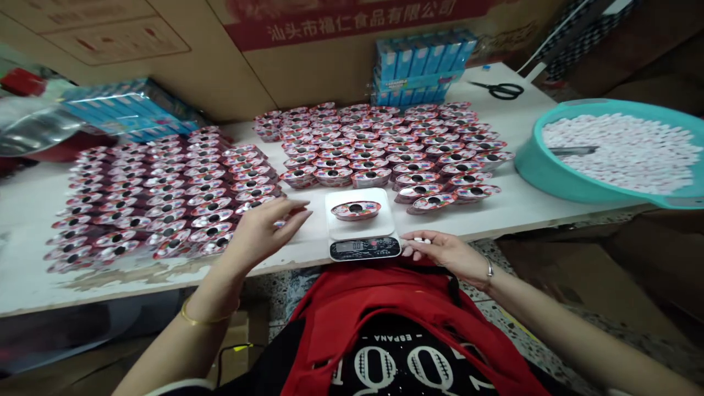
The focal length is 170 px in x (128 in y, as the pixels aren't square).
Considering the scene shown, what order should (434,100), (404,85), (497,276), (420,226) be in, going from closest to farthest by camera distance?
(497,276)
(420,226)
(404,85)
(434,100)

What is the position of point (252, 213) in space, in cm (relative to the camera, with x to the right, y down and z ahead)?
(-12.0, 2.6, 21.2)

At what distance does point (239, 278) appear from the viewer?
209 mm

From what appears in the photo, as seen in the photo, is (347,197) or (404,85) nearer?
(347,197)

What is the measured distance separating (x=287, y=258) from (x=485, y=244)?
108.0 cm

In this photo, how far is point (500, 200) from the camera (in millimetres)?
406

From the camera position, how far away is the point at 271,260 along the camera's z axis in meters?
0.38

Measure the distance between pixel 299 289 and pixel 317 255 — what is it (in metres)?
0.12

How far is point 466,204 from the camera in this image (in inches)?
15.40

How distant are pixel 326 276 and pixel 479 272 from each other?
0.30m

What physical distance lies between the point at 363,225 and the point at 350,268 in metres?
0.15

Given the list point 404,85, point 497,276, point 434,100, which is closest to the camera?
point 497,276

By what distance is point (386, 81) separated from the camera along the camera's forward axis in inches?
16.66

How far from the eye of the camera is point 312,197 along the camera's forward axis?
41.0 centimetres

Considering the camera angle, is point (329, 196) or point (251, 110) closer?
point (329, 196)

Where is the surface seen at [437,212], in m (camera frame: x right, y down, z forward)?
(0.198, 0.043, 0.389)

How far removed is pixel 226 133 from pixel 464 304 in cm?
85.8

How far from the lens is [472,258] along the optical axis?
0.745 feet

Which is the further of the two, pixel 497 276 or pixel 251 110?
pixel 251 110

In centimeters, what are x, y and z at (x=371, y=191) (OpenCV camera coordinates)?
(5.0, -2.1, 39.5)

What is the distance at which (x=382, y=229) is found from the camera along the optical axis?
35.7 cm

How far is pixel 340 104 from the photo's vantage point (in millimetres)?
563

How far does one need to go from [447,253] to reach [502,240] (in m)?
0.97
